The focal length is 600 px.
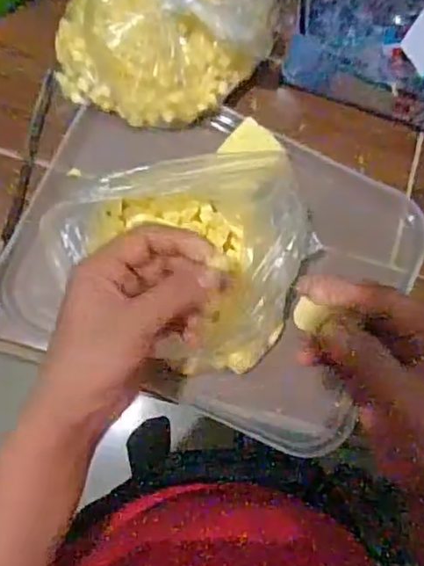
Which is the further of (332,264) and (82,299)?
(332,264)

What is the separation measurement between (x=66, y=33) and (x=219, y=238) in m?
0.205

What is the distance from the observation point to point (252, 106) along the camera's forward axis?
21.36 inches

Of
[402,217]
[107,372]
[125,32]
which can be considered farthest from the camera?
[402,217]

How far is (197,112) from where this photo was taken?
513 millimetres

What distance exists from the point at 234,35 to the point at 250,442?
311 mm

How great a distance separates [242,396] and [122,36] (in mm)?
291

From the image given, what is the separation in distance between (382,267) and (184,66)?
9.20 inches

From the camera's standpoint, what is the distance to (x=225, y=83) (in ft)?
1.662

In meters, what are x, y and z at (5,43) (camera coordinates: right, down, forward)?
(-0.184, -0.214, 0.582)

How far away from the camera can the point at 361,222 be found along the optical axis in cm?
53.1

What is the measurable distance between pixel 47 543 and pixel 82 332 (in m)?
0.126

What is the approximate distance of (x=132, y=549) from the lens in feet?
1.325

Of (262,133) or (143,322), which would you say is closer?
(143,322)

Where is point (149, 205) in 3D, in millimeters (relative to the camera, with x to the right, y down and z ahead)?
(-48, -59, 477)

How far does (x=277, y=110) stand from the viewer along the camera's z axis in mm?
547

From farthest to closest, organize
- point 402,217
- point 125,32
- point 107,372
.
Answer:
point 402,217 > point 125,32 > point 107,372

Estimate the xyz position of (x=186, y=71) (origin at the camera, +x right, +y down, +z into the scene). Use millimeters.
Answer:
(-19, -167, 497)

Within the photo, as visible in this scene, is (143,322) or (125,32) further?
(125,32)

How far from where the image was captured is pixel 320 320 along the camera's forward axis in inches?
12.00

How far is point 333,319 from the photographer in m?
0.305

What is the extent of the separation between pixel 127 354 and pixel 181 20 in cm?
28.9

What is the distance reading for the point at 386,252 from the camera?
20.69 inches
